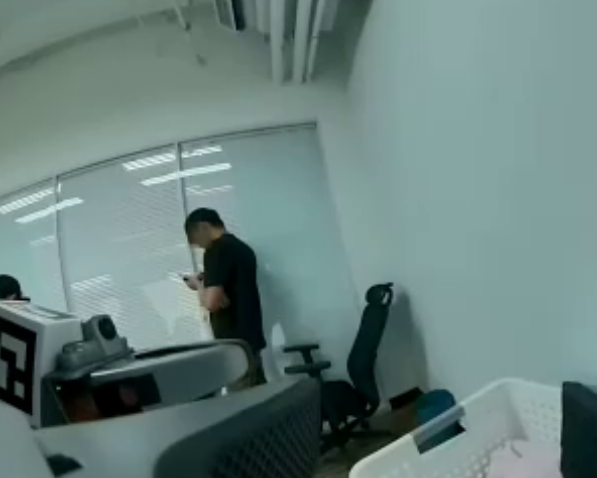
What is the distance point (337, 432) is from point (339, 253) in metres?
1.292

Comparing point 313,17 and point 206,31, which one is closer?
point 313,17

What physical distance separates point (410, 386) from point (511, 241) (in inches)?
76.16

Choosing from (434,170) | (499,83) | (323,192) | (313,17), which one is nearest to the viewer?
(499,83)

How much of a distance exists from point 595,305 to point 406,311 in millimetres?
1755

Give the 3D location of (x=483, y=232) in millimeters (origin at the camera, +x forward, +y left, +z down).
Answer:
(888, -603, -18)

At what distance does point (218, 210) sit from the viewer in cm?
242.0

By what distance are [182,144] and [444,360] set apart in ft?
7.825

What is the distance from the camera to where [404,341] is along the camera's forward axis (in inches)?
87.84

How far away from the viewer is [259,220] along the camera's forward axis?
2.406m

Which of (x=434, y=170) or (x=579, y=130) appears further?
(x=434, y=170)

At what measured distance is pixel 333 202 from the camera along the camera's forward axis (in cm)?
236.2

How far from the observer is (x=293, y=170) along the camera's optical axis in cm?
242.4

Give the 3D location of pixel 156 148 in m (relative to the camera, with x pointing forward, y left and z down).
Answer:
(2.438, 1.119, -0.664)

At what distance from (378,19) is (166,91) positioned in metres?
1.769

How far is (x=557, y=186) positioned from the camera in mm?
512

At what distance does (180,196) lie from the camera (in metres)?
2.424

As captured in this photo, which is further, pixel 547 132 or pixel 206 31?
pixel 206 31

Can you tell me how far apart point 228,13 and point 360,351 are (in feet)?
7.753

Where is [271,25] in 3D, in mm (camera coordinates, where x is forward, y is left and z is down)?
(1819, 271, -1334)

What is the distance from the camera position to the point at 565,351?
1.862 ft

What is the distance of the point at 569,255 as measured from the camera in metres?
0.511

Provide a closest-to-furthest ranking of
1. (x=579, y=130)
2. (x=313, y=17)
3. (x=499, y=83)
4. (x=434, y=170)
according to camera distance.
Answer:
(x=579, y=130) < (x=499, y=83) < (x=434, y=170) < (x=313, y=17)
